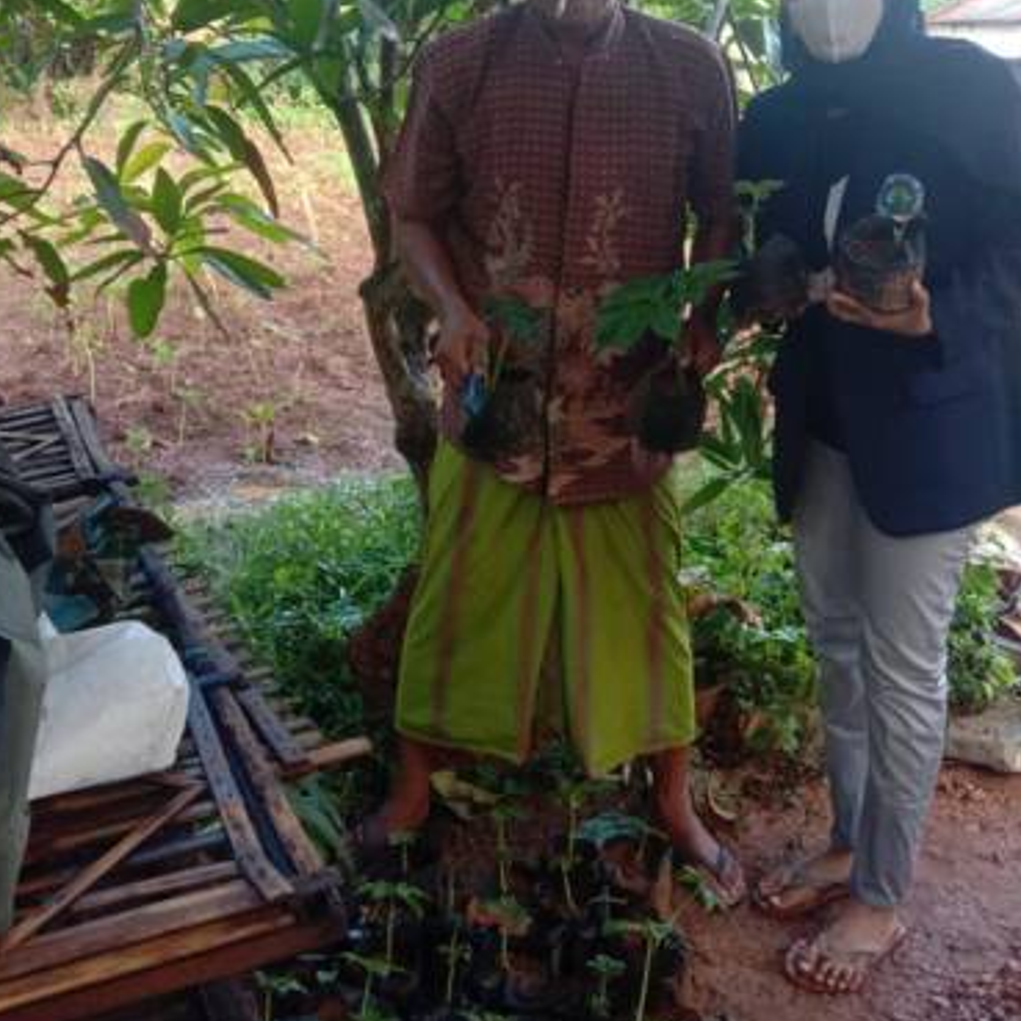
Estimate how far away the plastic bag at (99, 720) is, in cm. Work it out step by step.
Opposite edges: (45, 618), (45, 799)
Real size: about 23.8 cm
Size in the image = 799 - 618 = 181 px
Focal length: about 1280 px
Distance = focal length * real size / size in the image = 1280 * 23.8 / 181 = 168.3 cm
